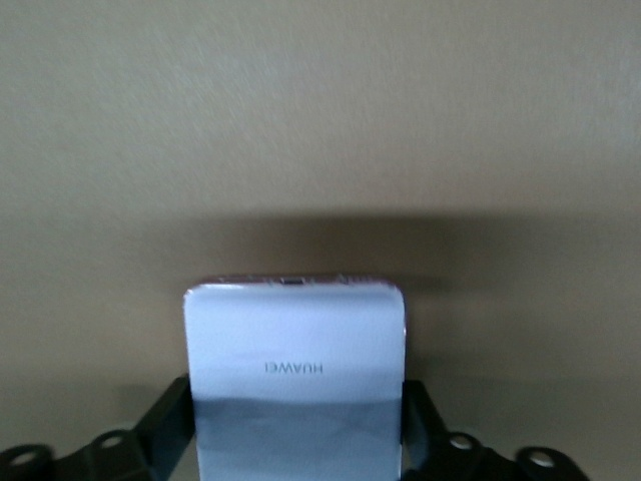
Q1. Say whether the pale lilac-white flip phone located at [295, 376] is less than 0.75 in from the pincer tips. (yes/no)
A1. no

